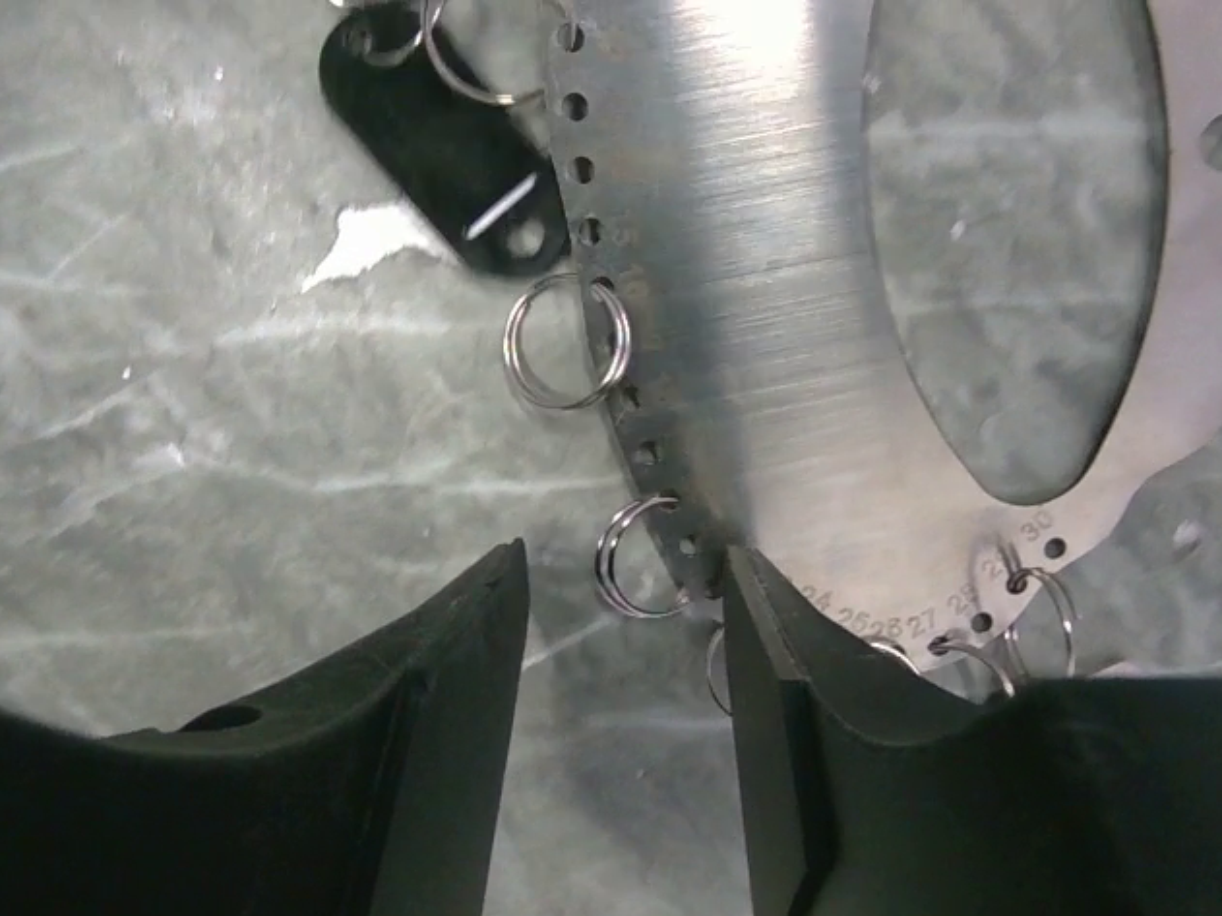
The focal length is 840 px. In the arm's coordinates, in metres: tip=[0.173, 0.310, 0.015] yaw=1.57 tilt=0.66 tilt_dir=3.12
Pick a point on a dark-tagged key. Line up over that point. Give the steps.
Dark-tagged key: at (446, 144)
Spot straight below the gripper: (627, 553)
Offset right in the image ≈ -0.028 m
Offset up in the image ≈ 0.071 m
Image right, in the arm's axes = (cos(yaw), sin(yaw)) = (cos(1.57), sin(1.57)) = (0.001, 1.000)
Image up, in the arm's axes = (-sin(yaw), cos(yaw)) = (-1.000, 0.001)
Move = offset right · image right + offset up · image up = -0.028 · (0.001, 1.000) + 0.071 · (-1.000, 0.001) = (-0.071, -0.028) m
Target = tip + move = (0.173, 0.310) + (-0.071, -0.028) = (0.102, 0.282) m
Length of the move = √((-0.071)² + (-0.028)²) = 0.076 m
Lined up before moving (within 0.02 m)? 0.076 ≥ 0.02, so no
